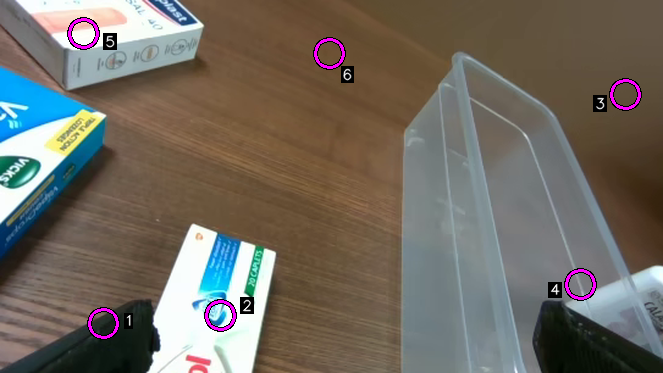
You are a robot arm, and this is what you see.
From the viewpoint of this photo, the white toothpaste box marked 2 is 20 centimetres away.
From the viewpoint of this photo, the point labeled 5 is 25 centimetres away.
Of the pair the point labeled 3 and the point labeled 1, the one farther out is the point labeled 3.
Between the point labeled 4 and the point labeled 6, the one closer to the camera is the point labeled 4.
